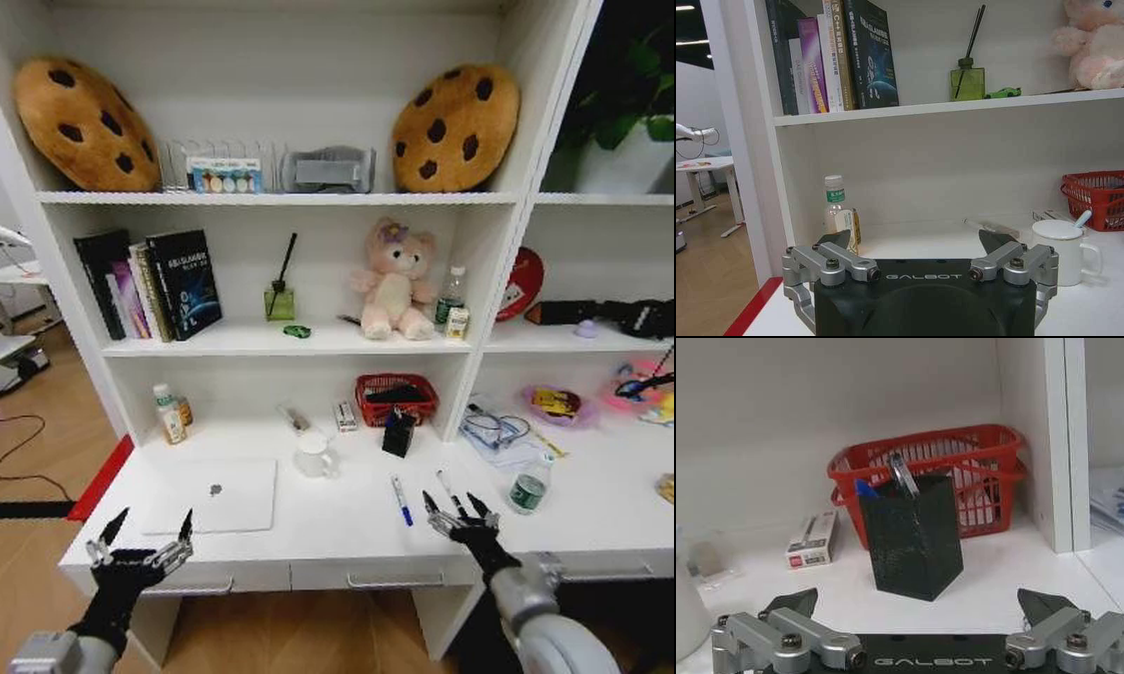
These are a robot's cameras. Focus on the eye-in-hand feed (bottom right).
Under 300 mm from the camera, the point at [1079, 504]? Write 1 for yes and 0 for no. 0
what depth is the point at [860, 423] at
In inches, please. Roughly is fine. Approx. 26 in.
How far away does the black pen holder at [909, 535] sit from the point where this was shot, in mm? Approx. 411 mm.
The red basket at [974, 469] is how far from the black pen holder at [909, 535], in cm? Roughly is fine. Approx. 13 cm.
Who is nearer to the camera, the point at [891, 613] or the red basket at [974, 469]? The point at [891, 613].
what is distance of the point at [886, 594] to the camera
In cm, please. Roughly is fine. Approx. 46 cm.
